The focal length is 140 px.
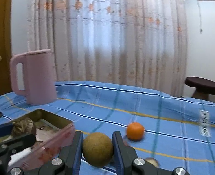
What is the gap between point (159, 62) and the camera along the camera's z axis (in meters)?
1.854

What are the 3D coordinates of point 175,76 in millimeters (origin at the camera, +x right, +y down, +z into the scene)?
(1172, -205, 2163)

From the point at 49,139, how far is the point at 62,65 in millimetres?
991

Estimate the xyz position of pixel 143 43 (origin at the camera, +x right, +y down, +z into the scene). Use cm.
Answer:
(43.8, -53.7, 156.8)

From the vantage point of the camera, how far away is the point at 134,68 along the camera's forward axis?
1.516 metres

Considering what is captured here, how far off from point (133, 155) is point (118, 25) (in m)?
1.472

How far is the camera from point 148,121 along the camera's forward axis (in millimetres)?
387

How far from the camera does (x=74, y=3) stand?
1061 millimetres

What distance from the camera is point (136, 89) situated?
486 millimetres

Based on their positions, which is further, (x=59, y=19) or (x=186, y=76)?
(x=186, y=76)

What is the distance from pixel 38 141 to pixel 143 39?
1591mm

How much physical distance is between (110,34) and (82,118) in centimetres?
112.5

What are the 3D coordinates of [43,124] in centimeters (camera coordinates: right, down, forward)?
(-18.3, 10.4, 35.2)

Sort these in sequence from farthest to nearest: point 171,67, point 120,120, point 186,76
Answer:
point 186,76
point 171,67
point 120,120

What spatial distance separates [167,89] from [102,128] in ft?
6.514

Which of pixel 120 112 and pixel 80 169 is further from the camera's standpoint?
pixel 120 112

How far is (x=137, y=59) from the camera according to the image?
61.50 inches

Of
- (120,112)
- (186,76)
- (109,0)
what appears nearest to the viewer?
(120,112)

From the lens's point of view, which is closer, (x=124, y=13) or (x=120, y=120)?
(x=120, y=120)

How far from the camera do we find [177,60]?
2.086m

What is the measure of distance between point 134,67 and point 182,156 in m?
1.341

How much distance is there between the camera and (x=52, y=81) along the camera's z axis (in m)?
0.535

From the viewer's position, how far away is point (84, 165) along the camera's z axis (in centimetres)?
22.9
